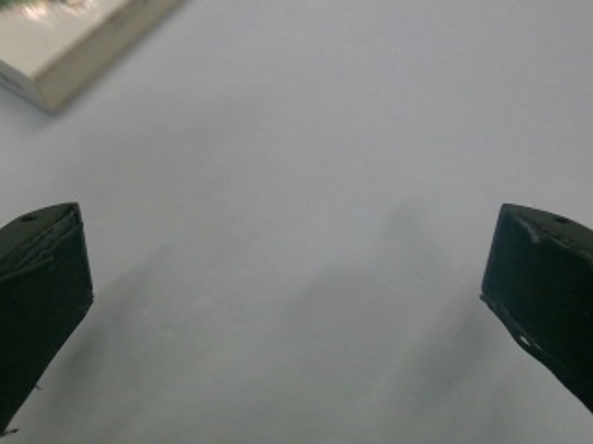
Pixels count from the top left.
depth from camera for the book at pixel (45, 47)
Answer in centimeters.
13.0 cm
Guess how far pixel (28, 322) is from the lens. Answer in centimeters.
6.2 cm
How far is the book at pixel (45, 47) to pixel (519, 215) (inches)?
5.9 in
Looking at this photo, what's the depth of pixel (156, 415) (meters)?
0.092 m
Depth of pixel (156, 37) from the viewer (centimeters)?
14.1 cm
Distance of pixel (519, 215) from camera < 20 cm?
yes
